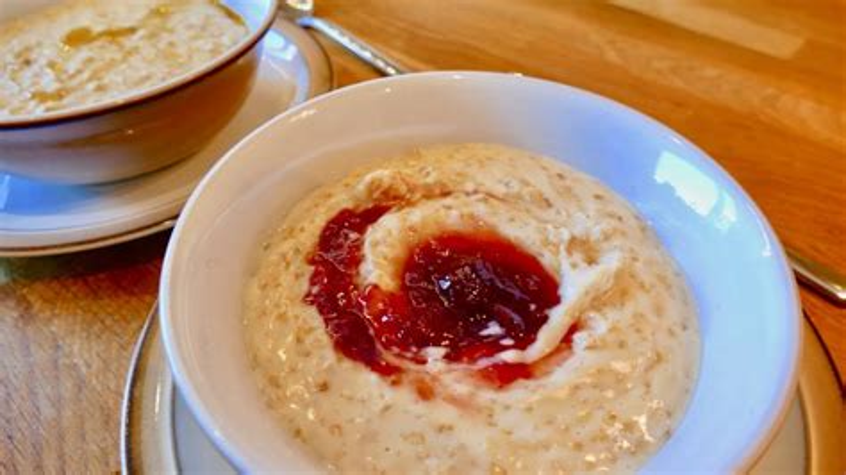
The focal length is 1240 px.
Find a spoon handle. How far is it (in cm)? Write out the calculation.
Position in the image: (354, 45)
Edges: (302, 16), (406, 72)
Size in pixels = √((406 - 302)² + (72 - 16)²) = 118 px
Real size ≈ 3.9 cm
Distance = focal length · real size / size in pixels = 1240 · 3.9 / 118 = 41.0 cm
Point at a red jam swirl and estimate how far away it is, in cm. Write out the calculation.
Position in the image: (431, 299)
Edges: (309, 284), (573, 327)
Size in pixels = √((573 - 309)² + (327 - 284)²) = 267 px
Real size ≈ 6.4 cm
Distance = focal length · real size / size in pixels = 1240 · 6.4 / 267 = 29.7 cm
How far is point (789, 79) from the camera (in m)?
0.408
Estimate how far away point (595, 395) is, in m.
0.274
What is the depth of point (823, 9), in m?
0.450
